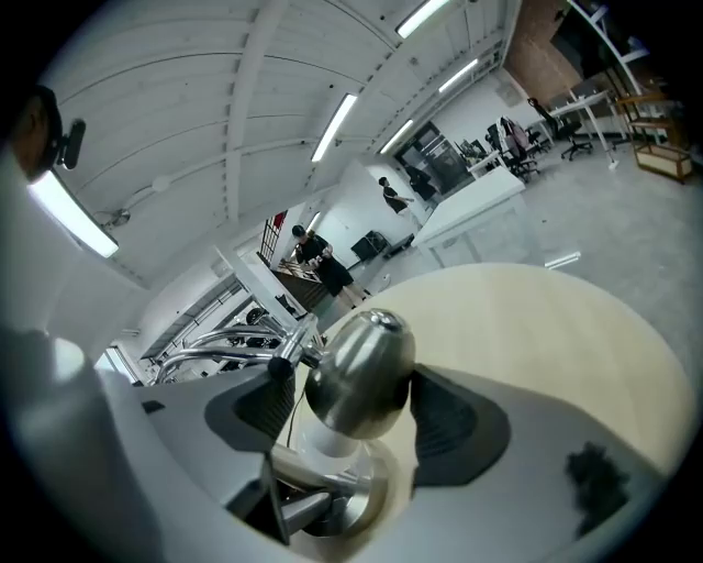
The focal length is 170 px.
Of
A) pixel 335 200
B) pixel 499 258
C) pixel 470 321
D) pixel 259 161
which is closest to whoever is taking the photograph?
pixel 470 321

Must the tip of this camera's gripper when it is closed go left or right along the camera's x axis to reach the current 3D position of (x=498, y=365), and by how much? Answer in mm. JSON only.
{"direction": "right", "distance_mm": 184}

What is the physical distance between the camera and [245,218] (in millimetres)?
2780

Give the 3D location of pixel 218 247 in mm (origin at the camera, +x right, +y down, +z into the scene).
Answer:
(-2377, -607, 2363)

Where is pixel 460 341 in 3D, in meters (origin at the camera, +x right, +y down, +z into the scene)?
(0.168, 0.093, 0.228)

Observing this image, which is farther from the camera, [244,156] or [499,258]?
[244,156]

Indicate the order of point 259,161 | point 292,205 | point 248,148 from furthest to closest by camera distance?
1. point 292,205
2. point 259,161
3. point 248,148

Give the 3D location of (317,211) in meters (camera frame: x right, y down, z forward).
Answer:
(-1.260, -2.433, 5.322)

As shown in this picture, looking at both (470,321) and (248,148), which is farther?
(248,148)

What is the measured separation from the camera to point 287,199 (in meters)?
3.418

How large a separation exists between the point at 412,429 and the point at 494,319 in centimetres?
19.7

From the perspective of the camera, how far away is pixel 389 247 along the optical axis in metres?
4.704

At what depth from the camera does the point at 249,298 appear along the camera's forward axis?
7.765 feet

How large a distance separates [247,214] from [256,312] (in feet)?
6.593

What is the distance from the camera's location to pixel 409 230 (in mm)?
4381

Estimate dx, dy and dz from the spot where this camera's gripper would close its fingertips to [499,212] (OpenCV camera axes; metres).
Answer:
(0.601, -0.342, 0.416)

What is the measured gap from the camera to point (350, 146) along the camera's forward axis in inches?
132.70

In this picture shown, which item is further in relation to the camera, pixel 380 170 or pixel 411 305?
pixel 380 170

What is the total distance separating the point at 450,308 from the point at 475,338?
100 millimetres

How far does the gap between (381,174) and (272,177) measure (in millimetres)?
3064

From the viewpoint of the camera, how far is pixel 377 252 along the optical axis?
4714 mm

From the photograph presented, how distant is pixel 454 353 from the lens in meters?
0.220

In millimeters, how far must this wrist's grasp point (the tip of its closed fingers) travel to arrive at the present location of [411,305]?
362

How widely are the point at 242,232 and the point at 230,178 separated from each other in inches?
48.52

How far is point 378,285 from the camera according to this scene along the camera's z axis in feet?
11.576

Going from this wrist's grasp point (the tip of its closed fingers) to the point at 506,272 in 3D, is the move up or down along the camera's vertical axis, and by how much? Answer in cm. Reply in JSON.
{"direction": "up", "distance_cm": 7.4}

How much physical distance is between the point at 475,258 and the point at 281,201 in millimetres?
3753
